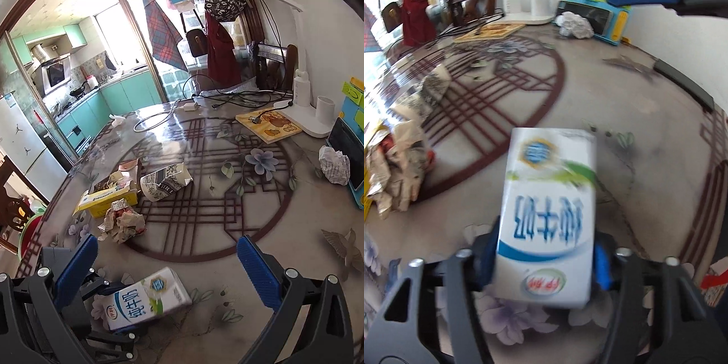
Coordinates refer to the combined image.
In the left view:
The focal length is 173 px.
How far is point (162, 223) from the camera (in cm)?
29.4
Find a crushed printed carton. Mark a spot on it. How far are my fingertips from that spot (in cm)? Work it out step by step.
Where the fingertips would meet: pixel (168, 236), depth ≈ 12.9 cm
Crushed printed carton: pixel (164, 182), depth ≈ 29.2 cm
Ahead = object depth - fingertip depth = 29.2 - 12.9 = 16.3 cm
Right of the fingertips ≈ -0.6 cm
Down from the fingertips ≈ -4.7 cm
Total distance = sqrt(ahead^2 + right^2 + down^2) = sqrt(16.3^2 + (-0.6)^2 + (-4.7)^2) = 17.0 cm
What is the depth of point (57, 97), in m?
2.154
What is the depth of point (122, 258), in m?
0.270
